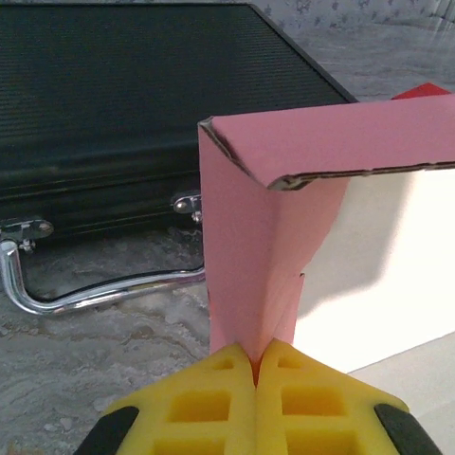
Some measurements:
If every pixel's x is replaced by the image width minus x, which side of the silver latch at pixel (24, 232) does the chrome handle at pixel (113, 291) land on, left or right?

left

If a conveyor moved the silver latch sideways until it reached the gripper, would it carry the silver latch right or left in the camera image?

right

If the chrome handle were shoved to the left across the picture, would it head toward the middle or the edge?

the edge

